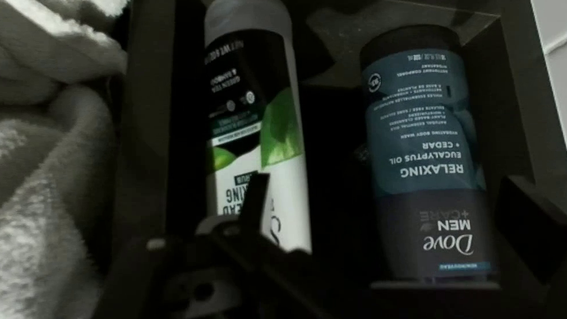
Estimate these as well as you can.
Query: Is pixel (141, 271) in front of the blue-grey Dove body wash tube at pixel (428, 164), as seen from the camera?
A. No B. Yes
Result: B. Yes
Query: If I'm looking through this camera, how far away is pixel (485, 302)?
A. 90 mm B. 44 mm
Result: A. 90 mm
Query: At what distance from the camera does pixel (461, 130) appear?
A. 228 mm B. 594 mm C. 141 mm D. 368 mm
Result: A. 228 mm
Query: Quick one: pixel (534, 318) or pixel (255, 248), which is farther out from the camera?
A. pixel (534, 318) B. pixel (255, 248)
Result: B. pixel (255, 248)
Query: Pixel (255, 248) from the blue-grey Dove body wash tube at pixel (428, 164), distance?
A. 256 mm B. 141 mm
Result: B. 141 mm
